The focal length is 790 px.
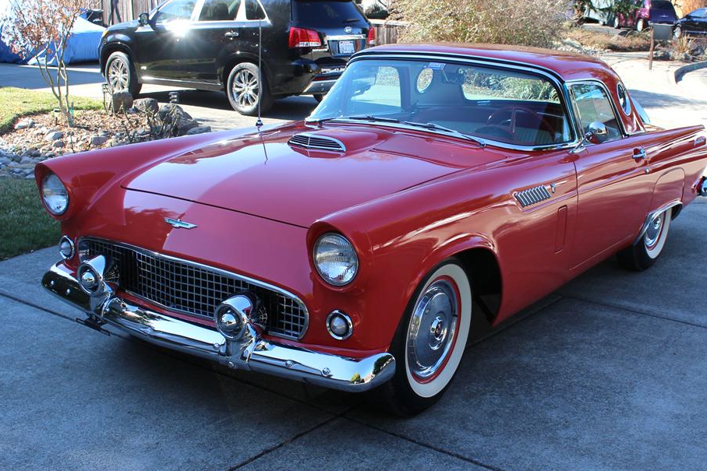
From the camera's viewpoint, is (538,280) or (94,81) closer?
(538,280)

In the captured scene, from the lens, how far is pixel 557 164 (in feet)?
13.8

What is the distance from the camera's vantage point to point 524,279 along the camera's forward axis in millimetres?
3930

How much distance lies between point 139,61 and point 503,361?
913 cm

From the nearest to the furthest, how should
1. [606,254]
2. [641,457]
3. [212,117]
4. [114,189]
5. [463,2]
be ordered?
[641,457], [114,189], [606,254], [212,117], [463,2]

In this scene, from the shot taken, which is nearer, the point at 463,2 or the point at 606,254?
the point at 606,254

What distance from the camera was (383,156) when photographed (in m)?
3.92

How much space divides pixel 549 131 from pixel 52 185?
8.76 feet

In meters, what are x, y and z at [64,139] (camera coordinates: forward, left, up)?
(8.87, 3.24, 1.08)

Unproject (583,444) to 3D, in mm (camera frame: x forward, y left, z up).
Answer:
(3287, -969, -880)

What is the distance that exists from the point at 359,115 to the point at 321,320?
191 centimetres

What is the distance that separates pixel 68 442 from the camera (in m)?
3.17

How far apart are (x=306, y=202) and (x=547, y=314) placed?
2.08 metres

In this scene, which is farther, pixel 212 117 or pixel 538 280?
pixel 212 117

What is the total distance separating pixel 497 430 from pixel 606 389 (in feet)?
2.47

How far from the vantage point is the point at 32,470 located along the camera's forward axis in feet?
9.79

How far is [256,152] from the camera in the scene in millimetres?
4086

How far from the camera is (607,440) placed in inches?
131

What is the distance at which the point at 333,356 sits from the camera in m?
3.04

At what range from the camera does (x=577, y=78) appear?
470 centimetres

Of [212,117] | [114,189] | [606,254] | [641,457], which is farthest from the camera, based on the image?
[212,117]

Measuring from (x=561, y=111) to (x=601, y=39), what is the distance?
2330 centimetres

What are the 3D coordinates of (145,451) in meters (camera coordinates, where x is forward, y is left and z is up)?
(3.12, 0.82, -0.86)
